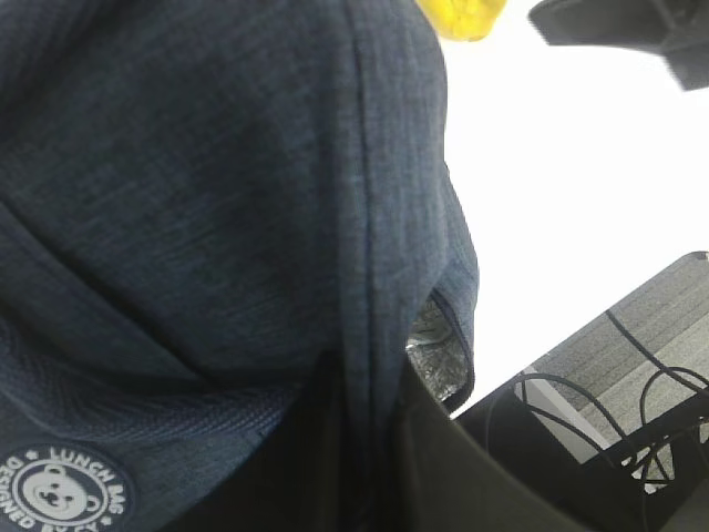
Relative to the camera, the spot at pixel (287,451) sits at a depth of 3.2 inches.
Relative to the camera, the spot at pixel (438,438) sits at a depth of 3.3 inches.
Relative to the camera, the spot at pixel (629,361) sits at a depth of 61.6 inches.
